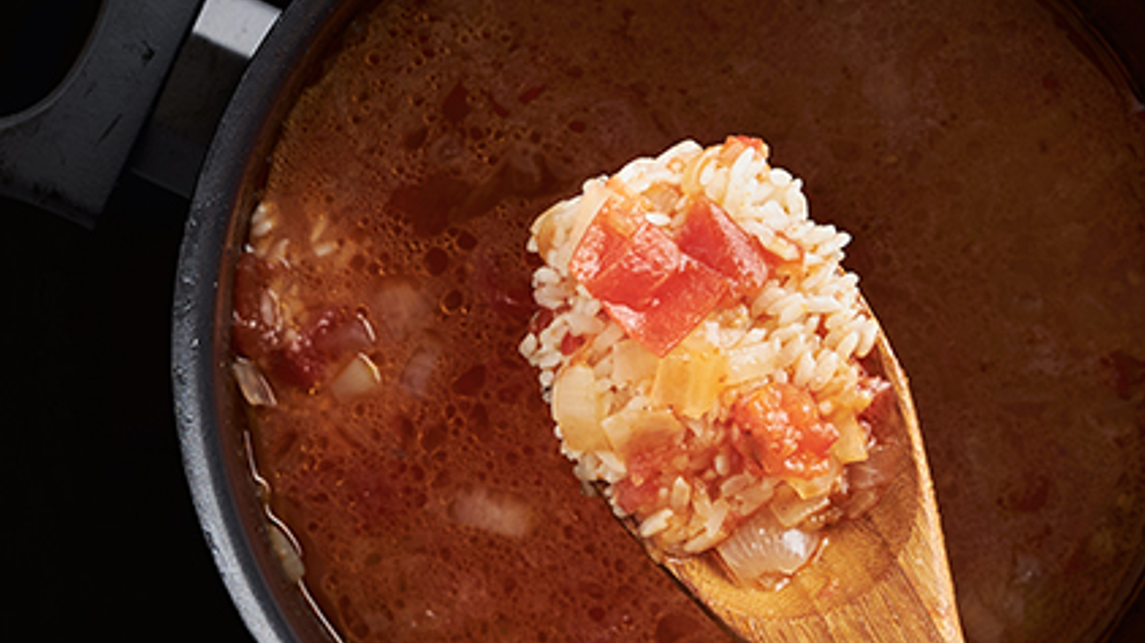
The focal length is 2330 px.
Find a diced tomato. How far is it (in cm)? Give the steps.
Location: (644, 275)
Opposite edges: (581, 229), (701, 318)
Apparent size = sqrt((701 - 581)**2 + (318 - 229)**2) = 149 px
True size ~ 2.3 cm
Depth = focal length * true size / apparent size = 2330 * 2.3 / 149 = 36.0 cm
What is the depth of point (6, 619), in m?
0.452
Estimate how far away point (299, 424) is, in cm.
41.5
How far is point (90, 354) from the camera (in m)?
0.449
